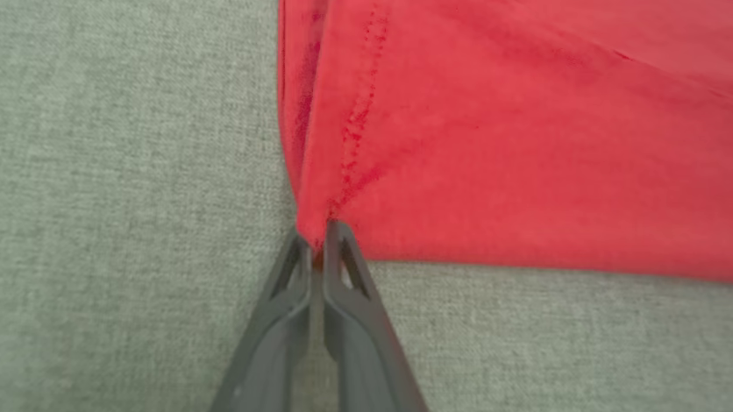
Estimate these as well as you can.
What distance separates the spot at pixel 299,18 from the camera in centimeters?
12.3 centimeters.
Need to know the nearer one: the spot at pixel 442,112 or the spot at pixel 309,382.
The spot at pixel 309,382.
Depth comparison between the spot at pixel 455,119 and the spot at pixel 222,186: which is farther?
The spot at pixel 455,119.
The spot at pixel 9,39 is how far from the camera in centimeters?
9.2 centimeters.
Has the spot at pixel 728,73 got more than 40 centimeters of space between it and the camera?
No.
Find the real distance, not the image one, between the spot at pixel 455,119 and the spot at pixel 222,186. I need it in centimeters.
6.8 centimeters.
